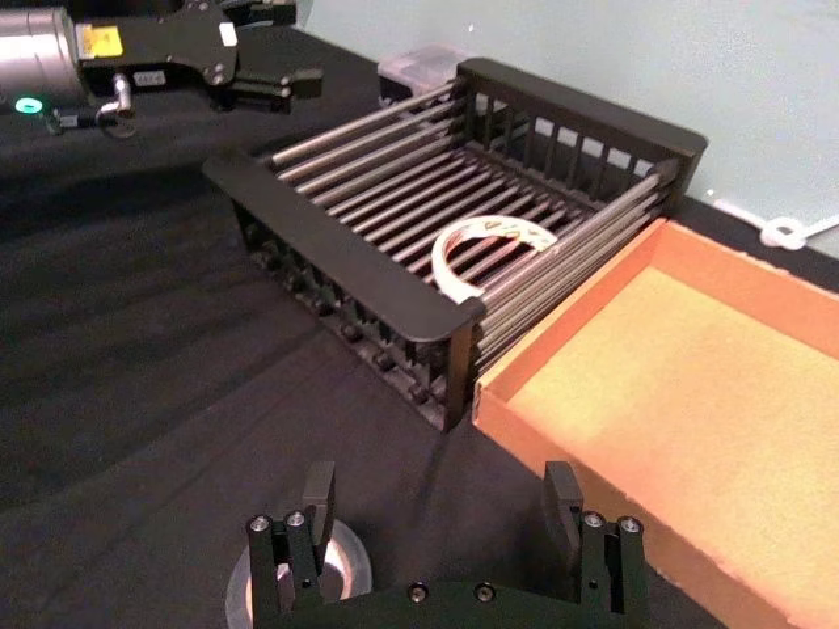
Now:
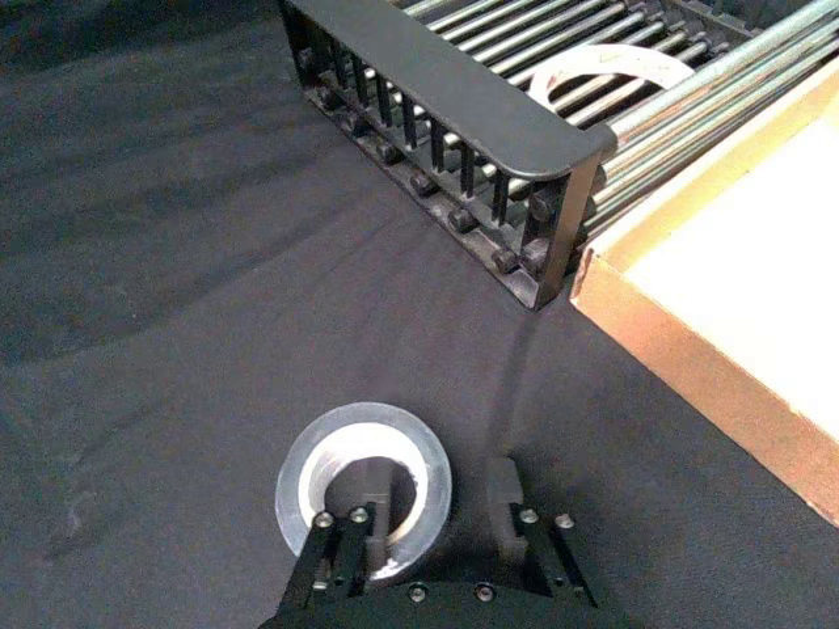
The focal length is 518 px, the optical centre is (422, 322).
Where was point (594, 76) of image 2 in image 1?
[482, 239]
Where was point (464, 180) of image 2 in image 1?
[382, 330]
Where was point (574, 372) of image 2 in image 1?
[477, 482]
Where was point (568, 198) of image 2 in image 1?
[453, 353]
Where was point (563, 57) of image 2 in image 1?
[457, 224]
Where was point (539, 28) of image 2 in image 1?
[439, 199]
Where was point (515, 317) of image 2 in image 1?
[429, 439]
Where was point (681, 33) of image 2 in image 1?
[546, 202]
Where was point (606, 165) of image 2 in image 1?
[482, 322]
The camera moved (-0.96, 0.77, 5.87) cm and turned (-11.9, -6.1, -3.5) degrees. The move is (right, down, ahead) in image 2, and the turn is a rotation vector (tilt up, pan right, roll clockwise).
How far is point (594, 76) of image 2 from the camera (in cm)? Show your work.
Match in image 1: (482, 239)
Lens distortion: small
With the camera's turn undone = (482, 239) rotated by (11.9, 6.1, 3.5) degrees = (553, 126)
Parallax in y = 126 − 76 = 50 px
Pixels from centre = 126 − 322 = -196 px
Depth = (focal length × move down − pixels from centre × move ahead) / parallax = (518 × 0.77 − (-196) × 5.87) / 50 = (398.86 − (-1150.52)) / 50 = 1549.38 / 50 = 31.0 cm
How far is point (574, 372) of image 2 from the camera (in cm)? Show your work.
Match in image 1: (477, 482)
Lens distortion: small
With the camera's turn undone = (477, 482) rotated by (11.9, 6.1, 3.5) degrees = (524, 376)
Parallax in x = 524 − 574 = -50 px
Pixels from centre = 524 − 422 = 102 px
Depth = (focal length × move right − pixels from centre × move ahead) / parallax = (518 × (-0.96) − 102 × 5.87) / (-50) = (-497.28 − 598.74) / (-50) = -1096.02 / (-50) = 21.9 cm
